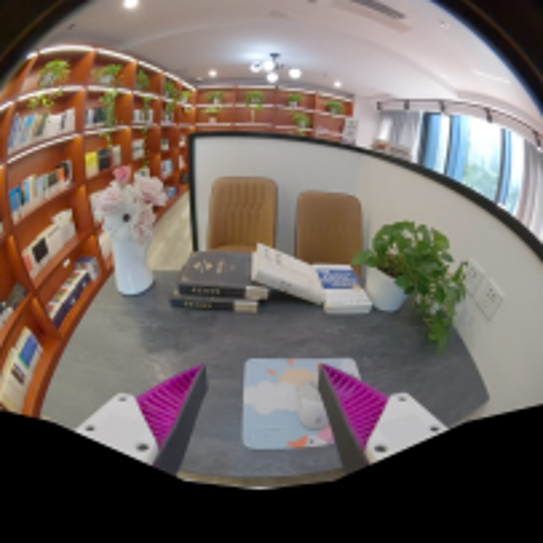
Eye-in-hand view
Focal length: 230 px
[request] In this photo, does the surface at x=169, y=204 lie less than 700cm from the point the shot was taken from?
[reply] yes
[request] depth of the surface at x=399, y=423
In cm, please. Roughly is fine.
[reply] 7cm
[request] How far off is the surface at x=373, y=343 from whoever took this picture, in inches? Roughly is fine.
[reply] 21in
